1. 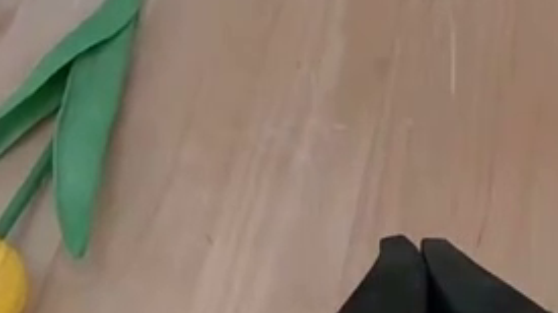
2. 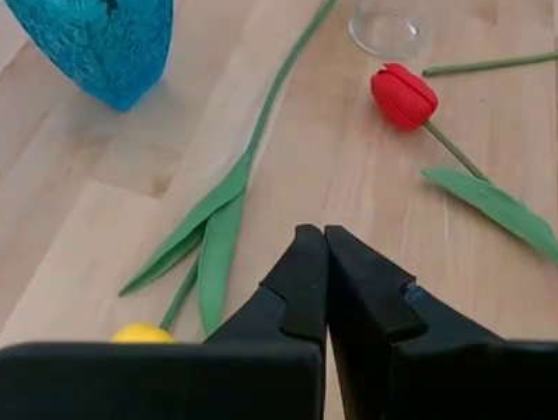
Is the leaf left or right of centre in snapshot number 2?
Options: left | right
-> right
